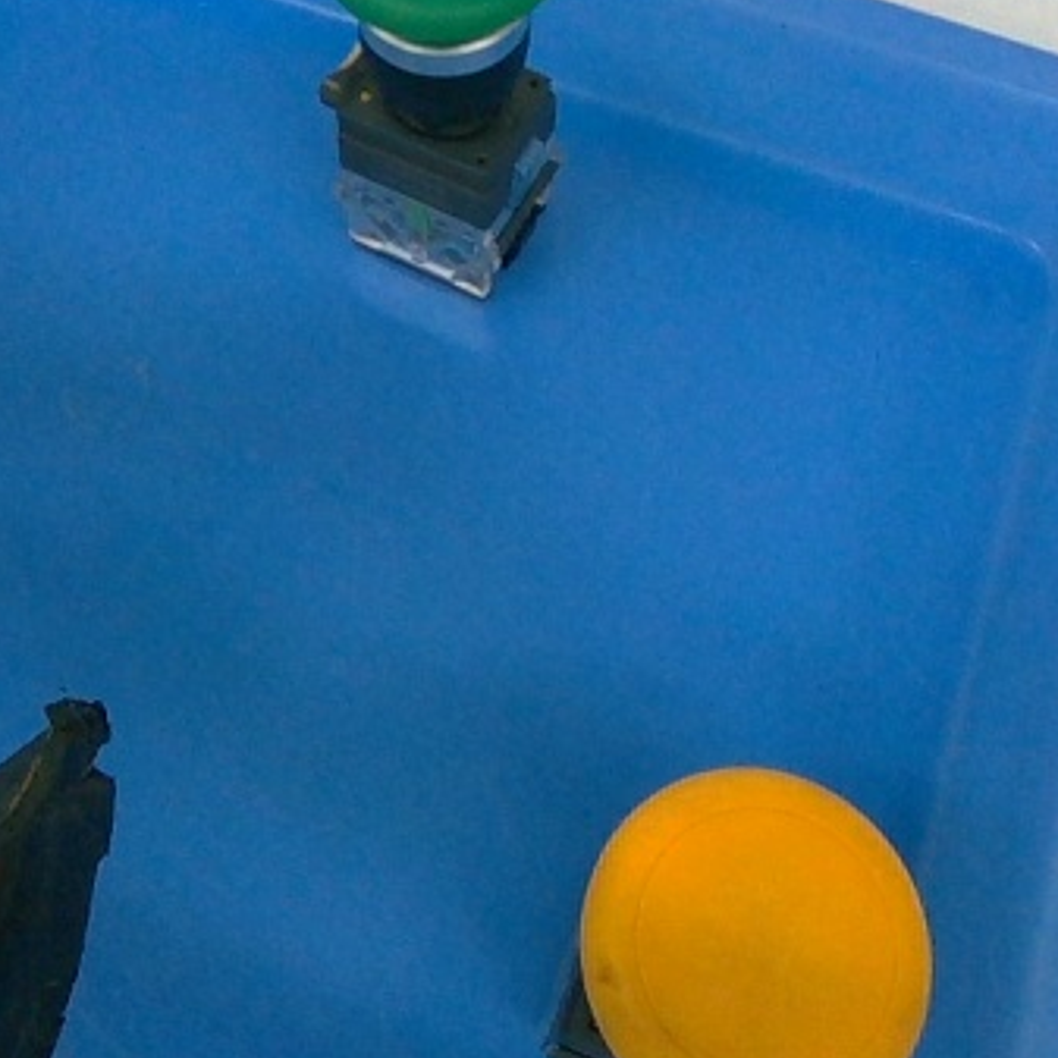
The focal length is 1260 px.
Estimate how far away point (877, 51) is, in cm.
26.3
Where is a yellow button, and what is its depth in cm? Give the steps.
Location: (748, 955)
Opposite edges: (580, 912), (931, 999)
Size in pixels = √((931 − 580)² + (999 − 912)²) = 362 px
Actual size ≈ 4.1 cm
Depth = focal length × actual size ÷ size in pixels = 1260 × 4.1 ÷ 362 = 14.3 cm
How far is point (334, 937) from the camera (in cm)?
21.6
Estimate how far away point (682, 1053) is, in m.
0.137
